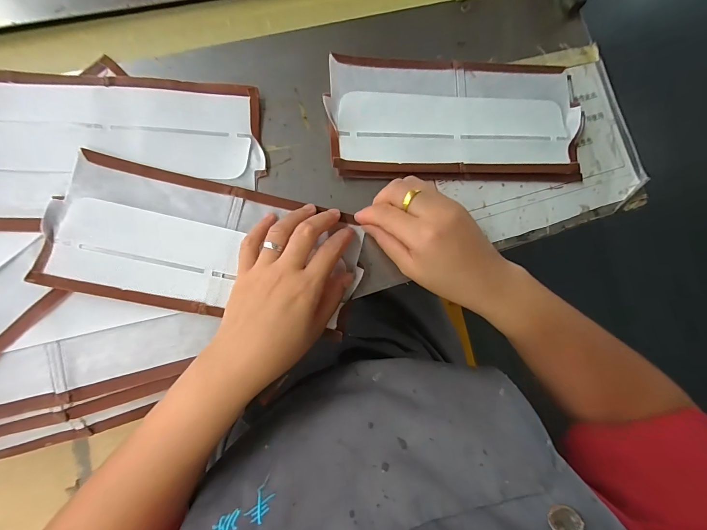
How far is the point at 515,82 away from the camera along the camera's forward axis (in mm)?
315

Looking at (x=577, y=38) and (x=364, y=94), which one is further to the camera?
(x=577, y=38)

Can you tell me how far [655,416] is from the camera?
0.24m

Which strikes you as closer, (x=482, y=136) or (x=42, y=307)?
(x=42, y=307)

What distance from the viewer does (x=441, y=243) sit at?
22.7 cm

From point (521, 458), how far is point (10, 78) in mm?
441

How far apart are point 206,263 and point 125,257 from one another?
59 millimetres

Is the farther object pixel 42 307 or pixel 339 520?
pixel 42 307

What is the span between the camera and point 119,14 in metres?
0.27

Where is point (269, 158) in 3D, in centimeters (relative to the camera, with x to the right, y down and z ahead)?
(-7.1, -9.0, 28.1)

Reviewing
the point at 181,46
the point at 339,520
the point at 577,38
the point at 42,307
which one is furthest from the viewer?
the point at 577,38

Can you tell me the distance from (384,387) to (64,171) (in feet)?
0.94

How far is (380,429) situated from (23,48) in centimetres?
38.6

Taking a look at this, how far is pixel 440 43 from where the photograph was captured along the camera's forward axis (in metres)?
0.31

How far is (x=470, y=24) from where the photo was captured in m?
0.32

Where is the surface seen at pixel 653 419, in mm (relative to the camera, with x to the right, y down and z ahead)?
(217, 112, 242)

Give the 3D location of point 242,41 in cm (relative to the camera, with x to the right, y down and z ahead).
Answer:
(-9.6, -19.3, 28.7)

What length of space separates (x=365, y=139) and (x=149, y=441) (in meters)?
0.27

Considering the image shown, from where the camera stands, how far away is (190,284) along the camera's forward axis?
0.26 m

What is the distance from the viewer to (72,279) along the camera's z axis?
24.5 centimetres

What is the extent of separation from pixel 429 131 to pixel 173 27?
9.19 inches

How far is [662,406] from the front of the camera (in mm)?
250

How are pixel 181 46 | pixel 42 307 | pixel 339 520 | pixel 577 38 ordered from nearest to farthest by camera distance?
pixel 339 520 → pixel 42 307 → pixel 181 46 → pixel 577 38
